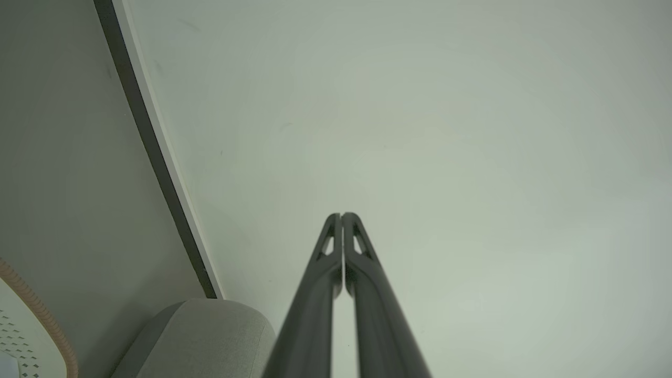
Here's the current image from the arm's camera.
**Question:** camera to point (448, 247) distance pls
No need to be exact.
**Answer:** 807 millimeters.

**Question:** which one is more distant point (443, 346) or the point at (210, 336)
**Answer:** Point (443, 346).

**Question:** Please tell me the depth of point (171, 293) as seen from the camera. No need to be exact.
**Answer:** 763 millimeters.

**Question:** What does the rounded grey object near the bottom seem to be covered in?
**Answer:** It seems to be covered in grey fabric.

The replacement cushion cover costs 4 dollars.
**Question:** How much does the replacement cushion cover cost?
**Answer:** 4 dollars

**Question:** From the camera's point of view, is point (103, 55) or point (135, 118) farther away?
**Answer:** Point (135, 118).

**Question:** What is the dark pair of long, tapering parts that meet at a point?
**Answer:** gripper fingers

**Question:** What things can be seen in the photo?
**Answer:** gripper fingers, pale surface, dark strip, rounded grey object, perforated object

